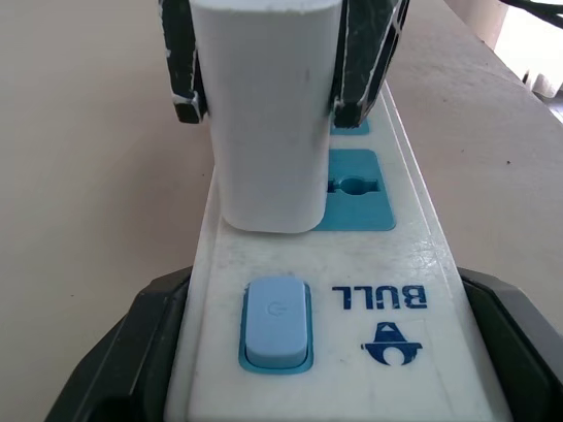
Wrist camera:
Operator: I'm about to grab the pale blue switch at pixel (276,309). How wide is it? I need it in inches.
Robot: 0.5in.
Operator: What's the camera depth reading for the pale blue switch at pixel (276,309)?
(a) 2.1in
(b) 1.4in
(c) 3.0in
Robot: (c) 3.0in
